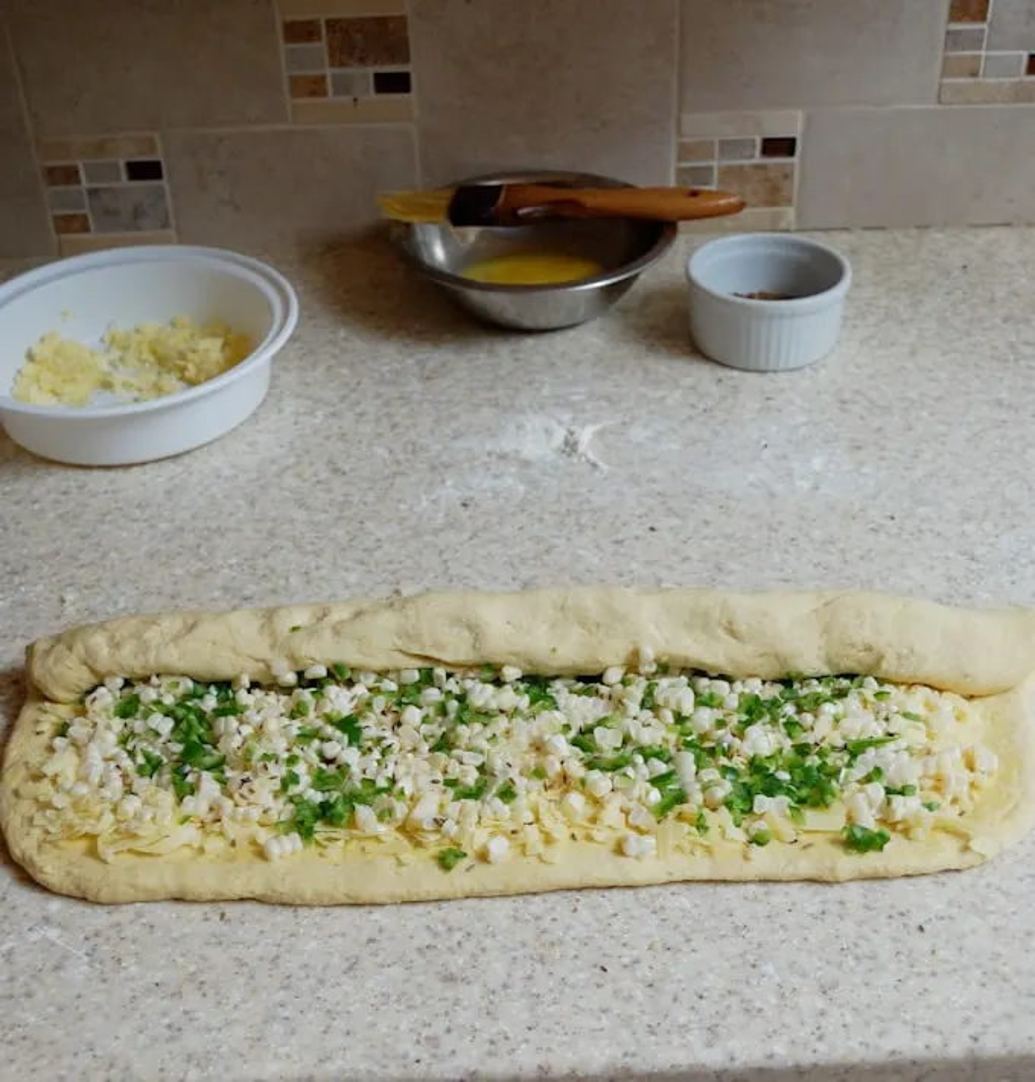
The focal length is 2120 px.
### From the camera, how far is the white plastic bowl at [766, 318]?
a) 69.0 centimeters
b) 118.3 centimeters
b

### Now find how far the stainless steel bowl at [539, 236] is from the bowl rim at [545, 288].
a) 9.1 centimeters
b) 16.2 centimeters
a

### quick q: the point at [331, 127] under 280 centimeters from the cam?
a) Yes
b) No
a

